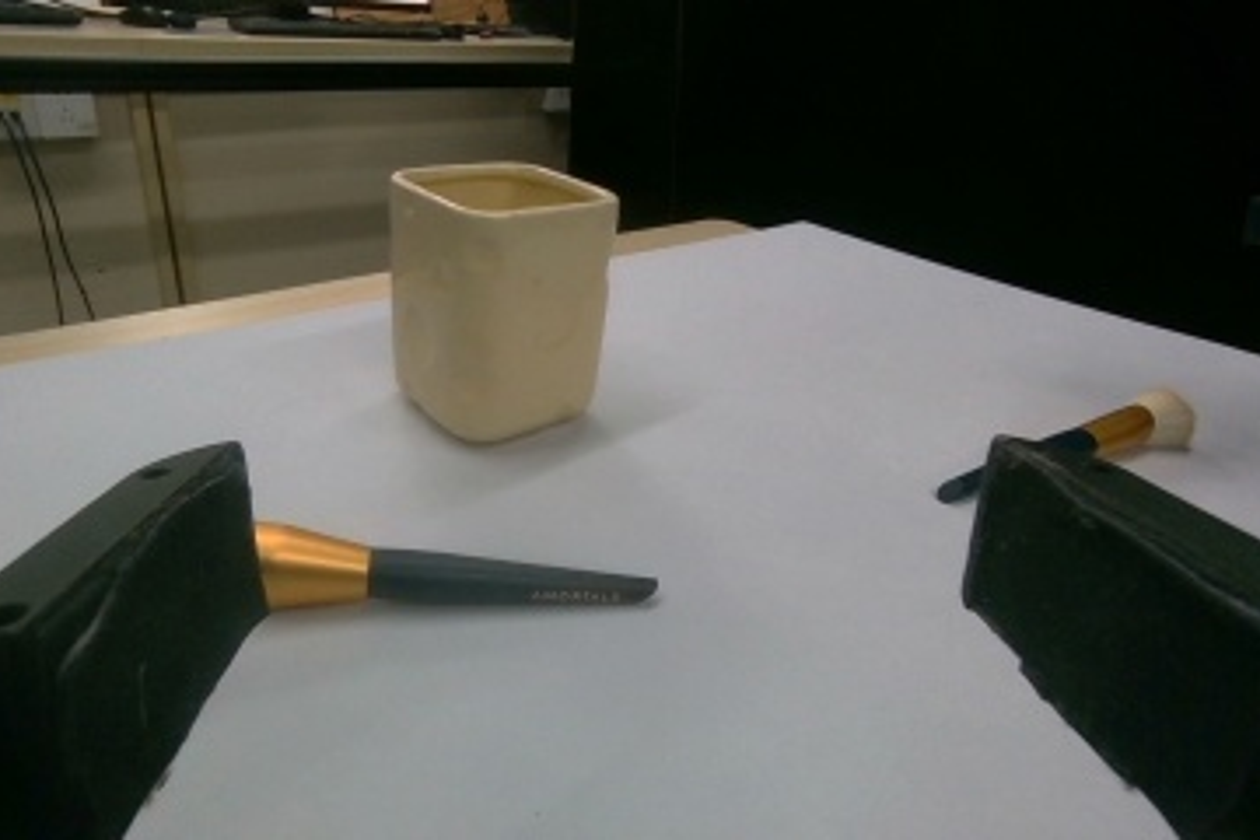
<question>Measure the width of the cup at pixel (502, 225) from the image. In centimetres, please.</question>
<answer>roughly 9.7 centimetres</answer>
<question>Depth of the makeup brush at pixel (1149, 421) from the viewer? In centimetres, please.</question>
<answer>roughly 38.1 centimetres</answer>
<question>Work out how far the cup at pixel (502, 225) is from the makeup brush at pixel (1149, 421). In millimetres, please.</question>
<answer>roughly 343 millimetres</answer>
